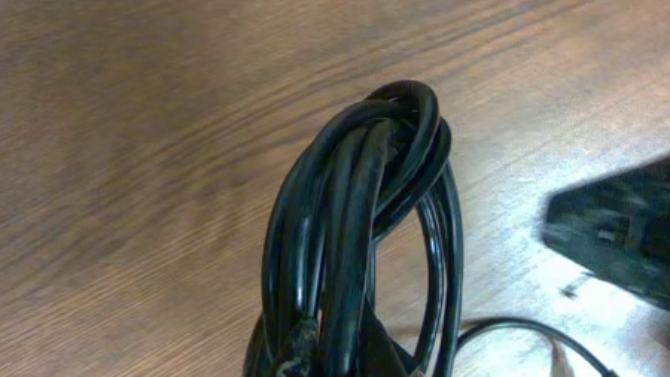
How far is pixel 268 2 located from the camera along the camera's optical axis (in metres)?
0.276

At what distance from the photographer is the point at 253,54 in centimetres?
27.3

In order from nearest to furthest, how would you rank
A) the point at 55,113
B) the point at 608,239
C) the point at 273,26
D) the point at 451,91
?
the point at 608,239 → the point at 55,113 → the point at 273,26 → the point at 451,91

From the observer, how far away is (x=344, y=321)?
0.080 metres

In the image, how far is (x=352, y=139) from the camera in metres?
0.113

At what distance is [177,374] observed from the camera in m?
0.254

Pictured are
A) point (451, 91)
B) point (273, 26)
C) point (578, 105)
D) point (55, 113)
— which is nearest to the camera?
point (55, 113)

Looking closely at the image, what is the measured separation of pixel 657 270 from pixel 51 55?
276mm

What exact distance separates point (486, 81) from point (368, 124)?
21.7cm

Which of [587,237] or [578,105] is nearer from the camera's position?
[587,237]

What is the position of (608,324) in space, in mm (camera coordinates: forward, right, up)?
(326, 187, -93)

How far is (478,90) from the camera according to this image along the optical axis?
0.308 metres

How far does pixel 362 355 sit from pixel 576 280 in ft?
0.959

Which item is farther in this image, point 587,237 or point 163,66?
point 163,66

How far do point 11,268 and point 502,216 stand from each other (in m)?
0.274

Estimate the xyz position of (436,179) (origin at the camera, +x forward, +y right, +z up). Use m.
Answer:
(0.119, 0.025, 0.002)

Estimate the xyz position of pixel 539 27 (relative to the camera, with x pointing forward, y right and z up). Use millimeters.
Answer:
(323, 141, 110)

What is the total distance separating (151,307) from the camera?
25.3cm

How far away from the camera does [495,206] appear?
307 millimetres

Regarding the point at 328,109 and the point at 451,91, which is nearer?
the point at 328,109

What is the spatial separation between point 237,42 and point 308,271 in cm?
20.1

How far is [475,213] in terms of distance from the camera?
304 millimetres

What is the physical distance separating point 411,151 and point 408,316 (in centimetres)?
19.4
